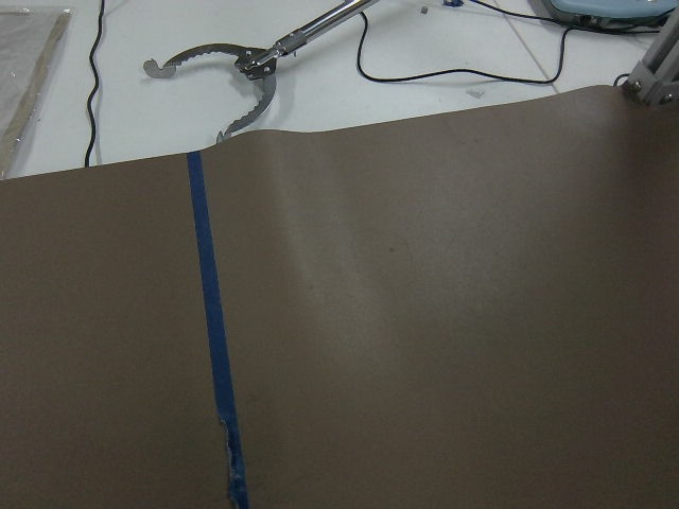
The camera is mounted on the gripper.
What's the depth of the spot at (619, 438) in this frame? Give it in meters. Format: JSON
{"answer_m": 0.274}
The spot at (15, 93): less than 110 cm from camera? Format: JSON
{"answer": true}
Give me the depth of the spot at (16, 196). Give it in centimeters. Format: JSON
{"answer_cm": 34.5}
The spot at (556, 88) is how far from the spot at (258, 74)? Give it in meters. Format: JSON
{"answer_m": 0.350}
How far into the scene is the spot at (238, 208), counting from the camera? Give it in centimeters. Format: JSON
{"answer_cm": 34.6}
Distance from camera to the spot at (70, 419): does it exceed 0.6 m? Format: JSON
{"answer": false}
